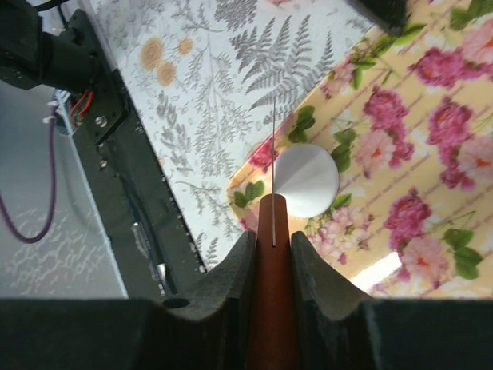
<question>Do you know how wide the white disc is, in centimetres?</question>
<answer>5.5 centimetres</answer>
